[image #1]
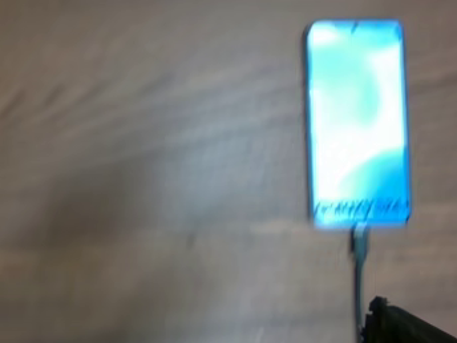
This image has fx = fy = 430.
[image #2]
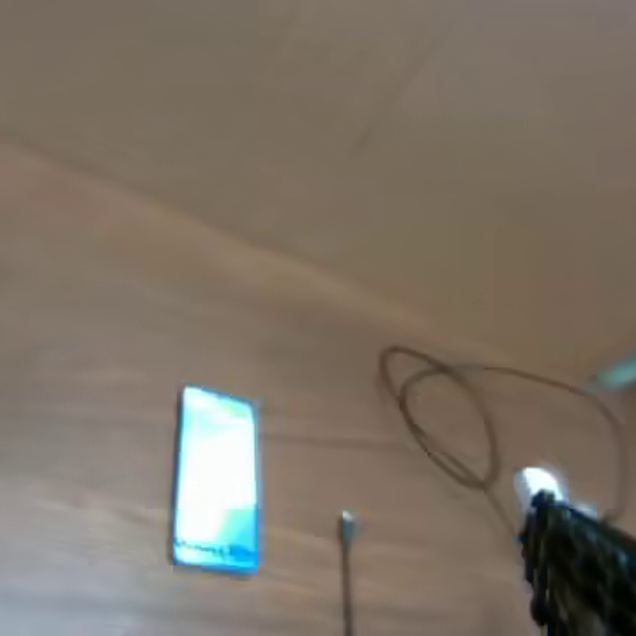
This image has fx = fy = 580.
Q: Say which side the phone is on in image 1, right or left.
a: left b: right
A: b: right
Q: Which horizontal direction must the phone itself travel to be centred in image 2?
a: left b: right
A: b: right
